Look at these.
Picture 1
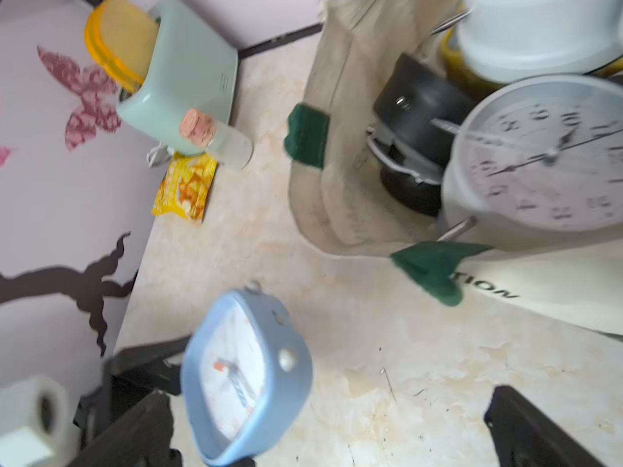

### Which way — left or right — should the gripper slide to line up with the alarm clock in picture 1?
Right

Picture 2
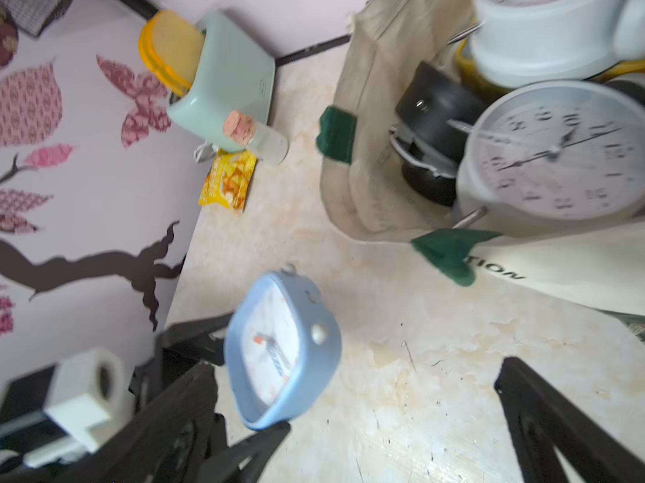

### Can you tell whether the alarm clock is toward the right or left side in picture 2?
Right

